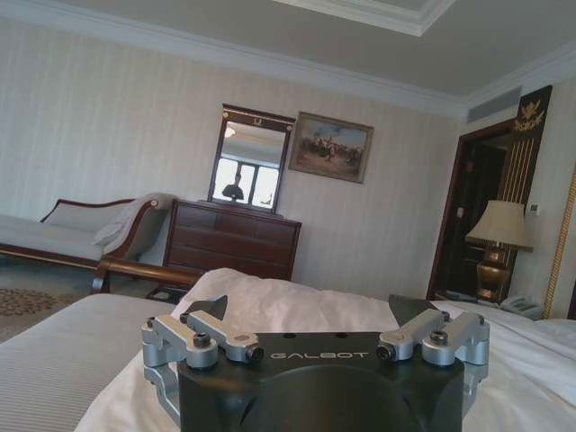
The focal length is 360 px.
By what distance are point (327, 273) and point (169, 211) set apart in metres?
1.708

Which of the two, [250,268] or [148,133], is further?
[148,133]

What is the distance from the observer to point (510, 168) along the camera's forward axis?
9.481 ft

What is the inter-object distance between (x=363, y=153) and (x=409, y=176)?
573 millimetres

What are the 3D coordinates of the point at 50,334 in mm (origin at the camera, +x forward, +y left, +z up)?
(1100, 748, -354)

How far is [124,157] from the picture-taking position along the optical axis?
3505 mm

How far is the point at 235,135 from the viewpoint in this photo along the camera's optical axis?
3570 millimetres

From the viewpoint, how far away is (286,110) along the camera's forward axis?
11.955 feet

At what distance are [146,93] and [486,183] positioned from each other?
3563 millimetres

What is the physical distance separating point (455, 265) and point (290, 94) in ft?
8.142

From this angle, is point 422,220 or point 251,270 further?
point 422,220

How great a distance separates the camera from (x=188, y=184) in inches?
140.73

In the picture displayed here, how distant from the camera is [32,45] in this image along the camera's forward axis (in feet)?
11.043

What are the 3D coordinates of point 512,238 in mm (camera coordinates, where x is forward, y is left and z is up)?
(2398, -1511, -116)

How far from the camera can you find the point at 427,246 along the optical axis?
3.856 metres

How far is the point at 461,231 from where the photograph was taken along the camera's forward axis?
3.701 meters

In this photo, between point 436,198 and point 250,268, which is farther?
point 436,198

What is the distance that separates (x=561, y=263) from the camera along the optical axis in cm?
227.2

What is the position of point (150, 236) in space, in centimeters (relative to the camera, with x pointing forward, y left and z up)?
(323.6, 127.2, -13.9)

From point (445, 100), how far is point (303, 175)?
5.716ft

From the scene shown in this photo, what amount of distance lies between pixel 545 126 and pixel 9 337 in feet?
12.327
